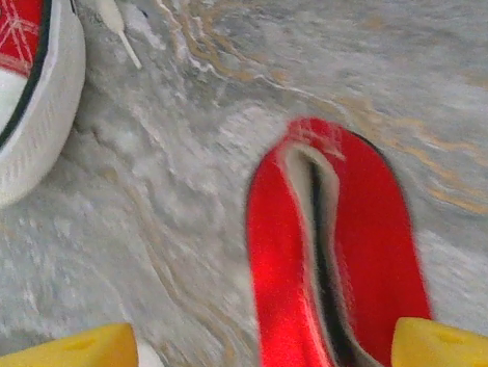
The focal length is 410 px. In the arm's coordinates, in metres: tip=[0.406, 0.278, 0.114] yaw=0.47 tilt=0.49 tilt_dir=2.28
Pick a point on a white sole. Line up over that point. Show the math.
White sole: at (2, 181)
Spot straight below the gripper: (280, 301)
Gap right in the image ≈ -0.110 m
Gap up in the image ≈ 0.041 m
Image right, in the arm's axes = (cos(yaw), sin(yaw)) = (cos(0.47), sin(0.47)) = (0.892, 0.453)
Image up, in the arm's axes = (-sin(yaw), cos(yaw)) = (-0.453, 0.892)
Move = gap right * image right + gap up * image up = -0.110 * (0.892, 0.453) + 0.041 * (-0.453, 0.892) = (-0.117, -0.013) m
Target = tip + move = (0.406, 0.278) + (-0.117, -0.013) = (0.289, 0.265) m
Length of the move = sqrt((-0.117)^2 + (-0.013)^2) = 0.118 m
Already lined up (within 0.02 m)? 0.118 >= 0.02, so no
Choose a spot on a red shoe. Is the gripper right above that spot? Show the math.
Red shoe: at (336, 276)
Spot straight below the gripper: (280, 301)
Gap right in the image ≈ 0.017 m
Gap up in the image ≈ 0.008 m
Image right, in the arm's axes = (cos(yaw), sin(yaw)) = (cos(0.47), sin(0.47)) = (0.892, 0.453)
Image up, in the arm's axes = (-sin(yaw), cos(yaw)) = (-0.453, 0.892)
Move = gap right * image right + gap up * image up = 0.017 * (0.892, 0.453) + 0.008 * (-0.453, 0.892) = (0.012, 0.015) m
Target = tip + move = (0.406, 0.278) + (0.012, 0.015) = (0.418, 0.293) m
Length of the move = sqrt(0.012^2 + 0.015^2) = 0.019 m
Lined up (within 0.02 m)? 0.019 < 0.02, so yes
